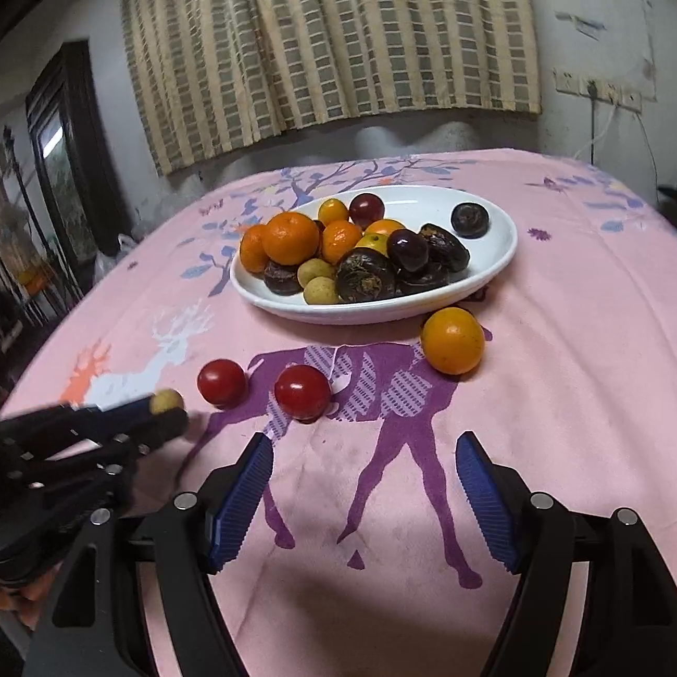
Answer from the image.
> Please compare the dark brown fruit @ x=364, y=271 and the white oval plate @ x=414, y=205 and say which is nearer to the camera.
dark brown fruit
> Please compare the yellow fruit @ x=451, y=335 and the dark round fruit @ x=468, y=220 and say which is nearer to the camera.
yellow fruit
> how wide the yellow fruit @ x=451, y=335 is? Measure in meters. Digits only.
0.034
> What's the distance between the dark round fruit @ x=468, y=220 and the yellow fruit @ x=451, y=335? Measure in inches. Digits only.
6.5
